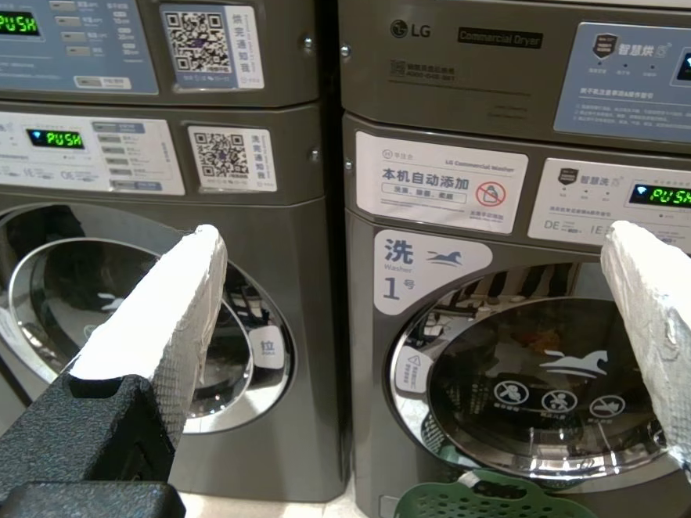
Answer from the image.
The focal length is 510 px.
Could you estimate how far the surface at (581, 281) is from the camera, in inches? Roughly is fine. about 25 in
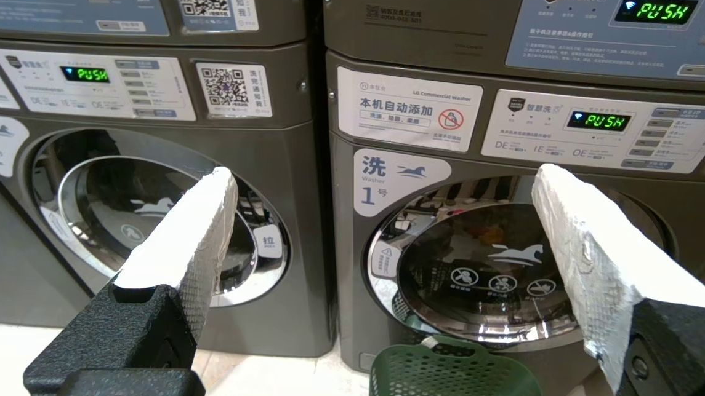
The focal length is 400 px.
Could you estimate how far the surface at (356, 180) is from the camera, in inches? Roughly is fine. about 26 in
